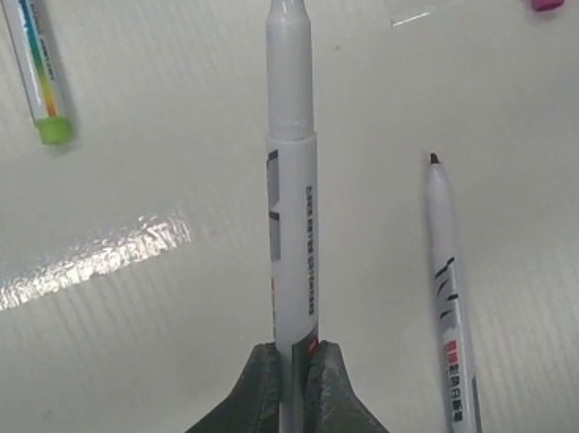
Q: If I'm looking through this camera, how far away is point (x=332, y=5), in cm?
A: Roughly 21.9 centimeters.
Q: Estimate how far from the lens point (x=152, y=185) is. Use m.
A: Roughly 0.219 meters.
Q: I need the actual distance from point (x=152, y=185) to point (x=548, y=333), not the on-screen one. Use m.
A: Roughly 0.153 meters.
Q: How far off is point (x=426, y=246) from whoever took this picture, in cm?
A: Roughly 21.9 centimeters.
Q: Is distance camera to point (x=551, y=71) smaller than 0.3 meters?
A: Yes.
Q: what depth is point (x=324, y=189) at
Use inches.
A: Roughly 8.6 inches.
